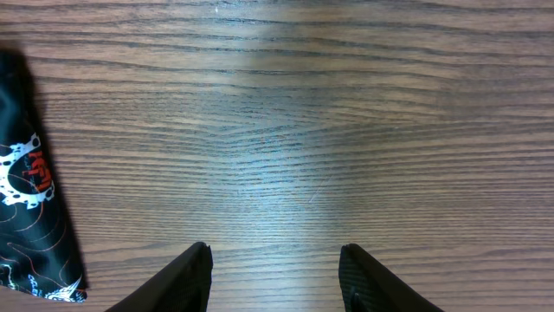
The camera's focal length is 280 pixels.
Advance the TCP 5 centimetres along its approach direction: would it remain short of the black garment at (41, 265)? -> yes
In its own camera frame, must the tool tip rise or drop to point straight at the black garment at (41, 265)? -> down
Relative to my fingertips, how far to the side is the black garment at (41, 265)? I need it in centimeters. Use signs: + is right. -> -16
